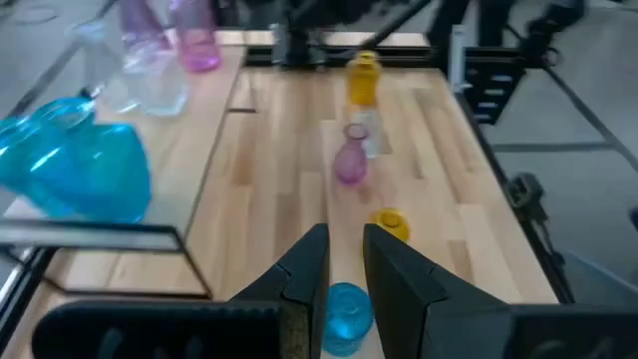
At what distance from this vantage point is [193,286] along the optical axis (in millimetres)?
444

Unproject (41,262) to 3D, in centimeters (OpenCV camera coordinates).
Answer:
(-39.0, 11.2, 44.5)

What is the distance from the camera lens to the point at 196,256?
18.62 inches

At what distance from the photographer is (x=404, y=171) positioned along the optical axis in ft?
1.960

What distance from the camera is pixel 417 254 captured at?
0.080m

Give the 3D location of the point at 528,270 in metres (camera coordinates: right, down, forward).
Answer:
(0.310, 0.132, 0.478)

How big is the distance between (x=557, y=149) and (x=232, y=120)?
2.091 metres

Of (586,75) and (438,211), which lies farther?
(586,75)

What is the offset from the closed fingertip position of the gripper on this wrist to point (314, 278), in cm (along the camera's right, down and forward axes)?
(-1.1, 0.1, -4.2)

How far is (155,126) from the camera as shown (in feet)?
1.423

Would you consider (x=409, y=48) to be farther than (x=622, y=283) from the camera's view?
No

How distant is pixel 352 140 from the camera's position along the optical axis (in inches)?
19.41

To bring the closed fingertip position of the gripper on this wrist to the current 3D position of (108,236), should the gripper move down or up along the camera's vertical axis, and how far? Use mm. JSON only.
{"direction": "down", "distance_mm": 34}

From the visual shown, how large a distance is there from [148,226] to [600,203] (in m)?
2.180

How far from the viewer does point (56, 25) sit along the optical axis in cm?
260.7

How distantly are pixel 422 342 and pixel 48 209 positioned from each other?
38.4cm

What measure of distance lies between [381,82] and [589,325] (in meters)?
0.796

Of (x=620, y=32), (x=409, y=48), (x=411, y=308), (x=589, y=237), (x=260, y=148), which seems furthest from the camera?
(x=620, y=32)

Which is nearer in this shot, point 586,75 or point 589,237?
point 589,237

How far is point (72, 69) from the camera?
224.4 cm

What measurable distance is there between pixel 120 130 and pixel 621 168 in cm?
252.4

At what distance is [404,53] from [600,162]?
5.975 feet

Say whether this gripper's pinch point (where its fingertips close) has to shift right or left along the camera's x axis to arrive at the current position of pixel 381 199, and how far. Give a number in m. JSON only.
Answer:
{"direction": "right", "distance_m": 0.093}

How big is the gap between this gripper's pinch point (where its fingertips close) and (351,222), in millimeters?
417

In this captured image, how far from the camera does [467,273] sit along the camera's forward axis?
1.548ft

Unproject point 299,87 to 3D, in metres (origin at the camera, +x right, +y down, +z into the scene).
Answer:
(-0.050, -0.221, 0.751)

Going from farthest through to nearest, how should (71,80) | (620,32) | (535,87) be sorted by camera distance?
1. (620,32)
2. (535,87)
3. (71,80)
